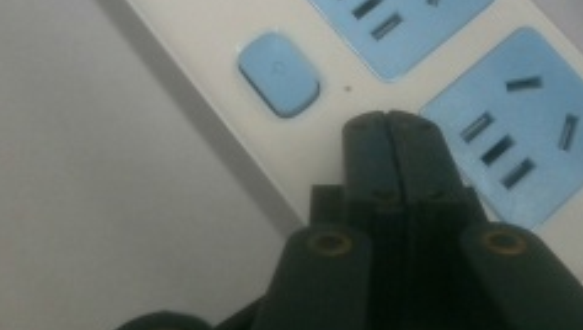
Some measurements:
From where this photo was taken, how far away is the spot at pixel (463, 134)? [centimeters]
Roughly 11.0 centimeters

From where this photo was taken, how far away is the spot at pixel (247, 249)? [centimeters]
Roughly 13.9 centimeters

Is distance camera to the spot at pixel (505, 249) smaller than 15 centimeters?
Yes

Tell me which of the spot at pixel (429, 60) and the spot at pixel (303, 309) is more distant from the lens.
The spot at pixel (429, 60)

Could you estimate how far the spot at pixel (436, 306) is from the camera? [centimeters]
Roughly 8.2 centimeters

